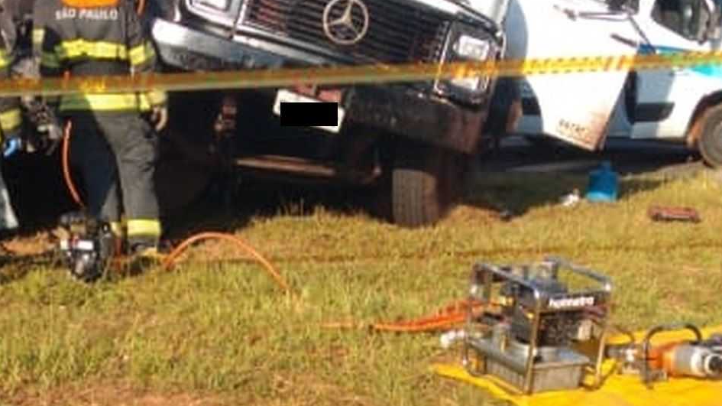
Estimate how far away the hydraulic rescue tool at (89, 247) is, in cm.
697.7
